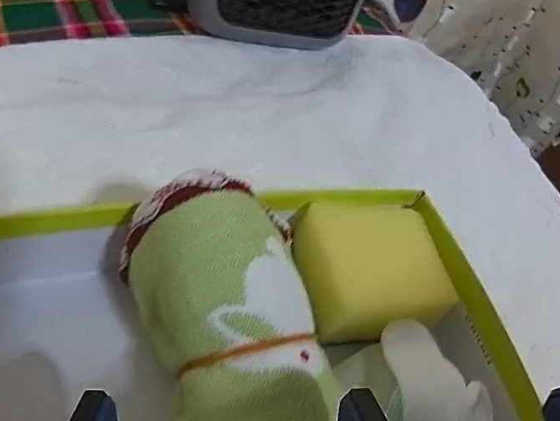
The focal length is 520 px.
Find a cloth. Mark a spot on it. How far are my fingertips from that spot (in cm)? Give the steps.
Where the fingertips would meet: at (223, 402), depth ≈ 13.1 cm
Cloth: at (214, 282), depth ≈ 13.9 cm
Forward = object depth - fingertip depth = 13.9 - 13.1 = 0.8 cm
Right of the fingertips ≈ -0.2 cm
Down from the fingertips ≈ -3.1 cm
Total distance = √(forward² + right² + down²) = √(0.8² + (-0.2)² + (-3.1)²) = 3.2 cm
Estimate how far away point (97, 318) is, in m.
0.171
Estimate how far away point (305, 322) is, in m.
0.146
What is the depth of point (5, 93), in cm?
23.1
